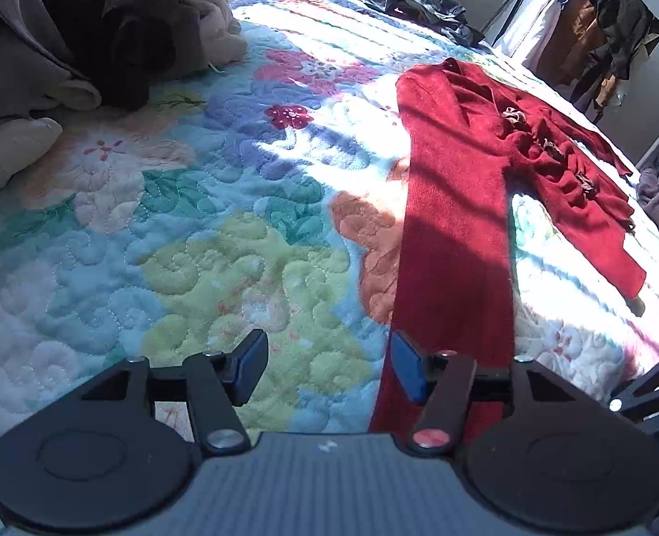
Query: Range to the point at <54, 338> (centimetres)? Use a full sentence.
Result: The camera sees the point at <54, 338> at a depth of 16.4 centimetres.
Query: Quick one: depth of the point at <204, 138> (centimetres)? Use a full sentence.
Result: The camera is separated from the point at <204, 138> by 28.6 centimetres.
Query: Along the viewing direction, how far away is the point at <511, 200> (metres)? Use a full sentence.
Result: The camera is separated from the point at <511, 200> by 0.365 metres.
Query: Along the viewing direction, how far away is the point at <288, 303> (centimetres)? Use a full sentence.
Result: Relative to the camera, the point at <288, 303> sits at a depth of 22.8 centimetres.
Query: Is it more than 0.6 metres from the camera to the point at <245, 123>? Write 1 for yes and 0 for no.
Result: 0
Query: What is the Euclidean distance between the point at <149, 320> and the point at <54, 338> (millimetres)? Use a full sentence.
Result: The distance separating the point at <149, 320> and the point at <54, 338> is roughly 66 millimetres.
